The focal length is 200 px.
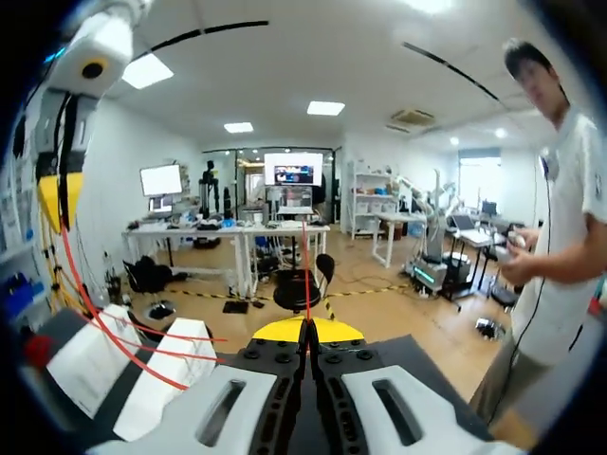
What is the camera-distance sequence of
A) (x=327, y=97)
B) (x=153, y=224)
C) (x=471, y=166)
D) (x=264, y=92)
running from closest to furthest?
(x=153, y=224) < (x=264, y=92) < (x=327, y=97) < (x=471, y=166)

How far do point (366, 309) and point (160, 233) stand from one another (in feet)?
7.075

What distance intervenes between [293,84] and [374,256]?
2.981 m

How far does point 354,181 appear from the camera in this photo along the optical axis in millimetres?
4204

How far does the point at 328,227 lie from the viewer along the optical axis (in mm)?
1842

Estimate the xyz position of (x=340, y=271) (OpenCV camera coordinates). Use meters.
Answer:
(0.445, 0.543, 2.695)

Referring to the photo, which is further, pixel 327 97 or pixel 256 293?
pixel 327 97

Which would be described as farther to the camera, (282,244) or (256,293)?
(282,244)

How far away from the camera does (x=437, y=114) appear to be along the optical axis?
2.577 meters

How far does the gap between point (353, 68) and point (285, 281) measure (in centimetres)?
273.6

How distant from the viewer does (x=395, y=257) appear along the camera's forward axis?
3226 mm

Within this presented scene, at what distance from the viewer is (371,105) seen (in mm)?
2854

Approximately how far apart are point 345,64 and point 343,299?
269.1cm

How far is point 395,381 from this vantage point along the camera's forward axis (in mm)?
43

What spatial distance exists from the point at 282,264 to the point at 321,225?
1.092 meters

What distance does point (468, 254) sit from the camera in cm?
300.0

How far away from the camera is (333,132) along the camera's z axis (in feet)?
15.020

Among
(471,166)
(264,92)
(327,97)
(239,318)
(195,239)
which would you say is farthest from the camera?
(471,166)

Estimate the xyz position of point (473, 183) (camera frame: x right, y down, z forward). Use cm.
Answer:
(449.7, -132.5, 394.7)

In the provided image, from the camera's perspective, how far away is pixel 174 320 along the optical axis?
1.405 m

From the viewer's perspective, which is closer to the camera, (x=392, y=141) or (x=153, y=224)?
(x=153, y=224)

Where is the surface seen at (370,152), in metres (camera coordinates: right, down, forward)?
(1.478, -1.912, 4.363)

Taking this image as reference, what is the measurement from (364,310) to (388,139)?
4209mm
